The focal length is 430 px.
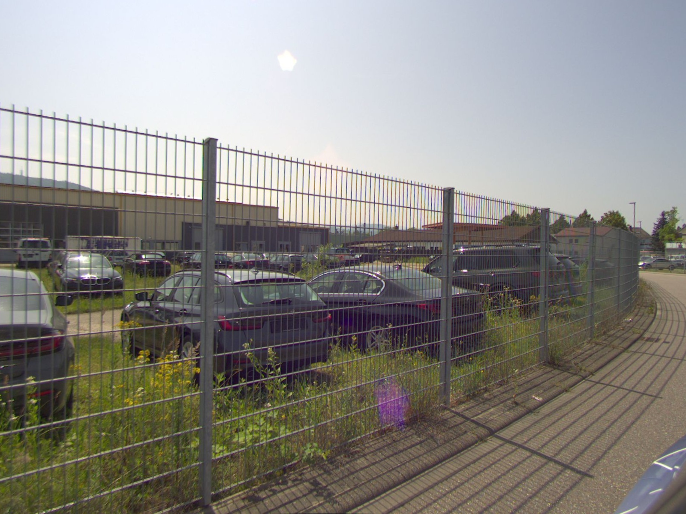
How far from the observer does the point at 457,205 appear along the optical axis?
4234mm

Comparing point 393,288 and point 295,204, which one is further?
point 393,288

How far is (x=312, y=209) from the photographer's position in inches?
116

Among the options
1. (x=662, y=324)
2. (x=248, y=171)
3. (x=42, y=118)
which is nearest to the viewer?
(x=42, y=118)

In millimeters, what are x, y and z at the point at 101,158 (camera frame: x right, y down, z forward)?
(-1198, -469, 2059)

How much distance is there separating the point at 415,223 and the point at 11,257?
291cm

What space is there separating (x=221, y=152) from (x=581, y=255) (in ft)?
21.5

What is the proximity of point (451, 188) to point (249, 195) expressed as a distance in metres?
2.26

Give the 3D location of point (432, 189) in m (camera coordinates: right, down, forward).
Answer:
(0.81, -0.59, 3.88)

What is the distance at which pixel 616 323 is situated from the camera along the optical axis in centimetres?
891

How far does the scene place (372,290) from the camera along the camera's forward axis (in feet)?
11.1

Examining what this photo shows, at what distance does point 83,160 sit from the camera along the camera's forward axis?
2.03 meters

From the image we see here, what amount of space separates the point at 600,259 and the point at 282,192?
7340mm

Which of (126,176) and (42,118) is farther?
(126,176)

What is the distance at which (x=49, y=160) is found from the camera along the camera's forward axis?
6.37ft

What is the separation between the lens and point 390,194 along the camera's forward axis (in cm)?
354

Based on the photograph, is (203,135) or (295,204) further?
(295,204)

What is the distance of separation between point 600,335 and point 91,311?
12462mm

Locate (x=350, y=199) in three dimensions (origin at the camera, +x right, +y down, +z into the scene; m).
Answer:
(0.05, -0.42, 3.21)

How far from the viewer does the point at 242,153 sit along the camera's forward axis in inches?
101

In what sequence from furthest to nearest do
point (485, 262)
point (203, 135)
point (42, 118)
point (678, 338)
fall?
point (678, 338) > point (485, 262) > point (203, 135) > point (42, 118)

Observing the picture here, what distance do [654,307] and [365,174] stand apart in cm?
1215

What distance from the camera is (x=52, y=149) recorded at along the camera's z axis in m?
1.92
